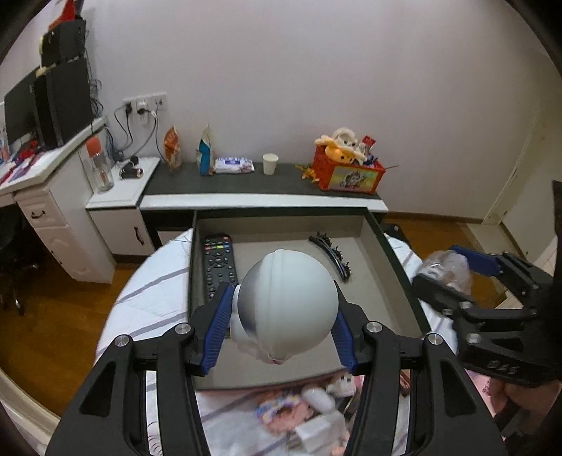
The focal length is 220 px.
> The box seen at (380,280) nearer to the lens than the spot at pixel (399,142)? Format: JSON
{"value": true}
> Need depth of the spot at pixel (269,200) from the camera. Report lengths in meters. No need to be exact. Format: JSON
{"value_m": 0.91}
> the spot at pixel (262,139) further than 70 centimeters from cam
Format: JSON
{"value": true}
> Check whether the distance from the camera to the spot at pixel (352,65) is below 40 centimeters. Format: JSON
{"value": false}
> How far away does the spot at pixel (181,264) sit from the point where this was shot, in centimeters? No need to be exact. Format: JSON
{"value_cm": 29}
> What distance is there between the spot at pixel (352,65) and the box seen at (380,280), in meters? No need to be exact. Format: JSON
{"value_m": 1.03}
